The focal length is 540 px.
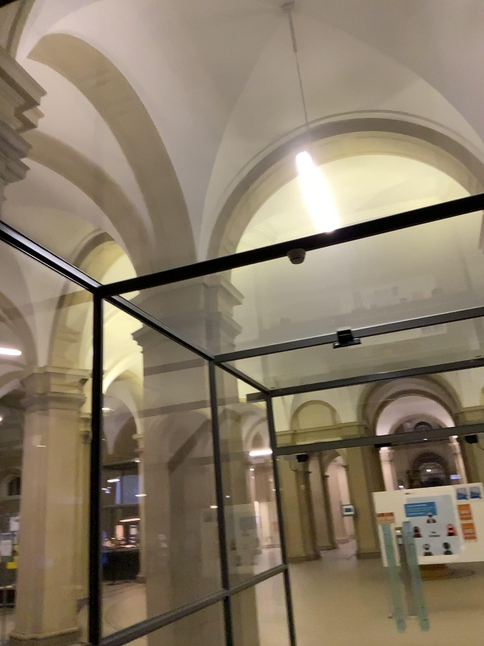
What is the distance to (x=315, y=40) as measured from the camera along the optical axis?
1886mm

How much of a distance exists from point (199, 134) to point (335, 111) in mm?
580

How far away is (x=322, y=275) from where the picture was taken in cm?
374

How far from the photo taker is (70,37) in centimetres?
177

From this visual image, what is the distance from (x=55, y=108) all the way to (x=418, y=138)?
5.20 ft

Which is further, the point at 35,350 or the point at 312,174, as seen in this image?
the point at 35,350

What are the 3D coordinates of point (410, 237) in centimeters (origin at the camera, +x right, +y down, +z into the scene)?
(104, -48, 328)

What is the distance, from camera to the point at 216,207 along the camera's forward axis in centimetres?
283

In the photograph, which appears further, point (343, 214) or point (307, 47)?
point (343, 214)

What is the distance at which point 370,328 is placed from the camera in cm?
490

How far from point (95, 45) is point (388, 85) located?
111 centimetres

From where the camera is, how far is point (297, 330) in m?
4.86

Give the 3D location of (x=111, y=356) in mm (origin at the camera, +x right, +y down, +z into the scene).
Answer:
(-852, 260, 3518)

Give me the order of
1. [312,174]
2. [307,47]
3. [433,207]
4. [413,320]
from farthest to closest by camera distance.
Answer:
[413,320] > [433,207] > [312,174] > [307,47]

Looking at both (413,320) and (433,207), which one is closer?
(433,207)

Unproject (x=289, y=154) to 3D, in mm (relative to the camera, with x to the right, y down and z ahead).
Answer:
(225, -743, 2461)

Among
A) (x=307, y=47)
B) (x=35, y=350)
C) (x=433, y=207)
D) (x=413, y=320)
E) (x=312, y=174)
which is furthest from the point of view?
(x=413, y=320)

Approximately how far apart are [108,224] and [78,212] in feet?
0.54

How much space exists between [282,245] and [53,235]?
1327 millimetres

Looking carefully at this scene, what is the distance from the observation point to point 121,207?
275 centimetres

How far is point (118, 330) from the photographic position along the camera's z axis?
361cm

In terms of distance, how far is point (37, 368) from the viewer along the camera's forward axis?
452cm

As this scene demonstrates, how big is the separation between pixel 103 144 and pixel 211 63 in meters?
0.63
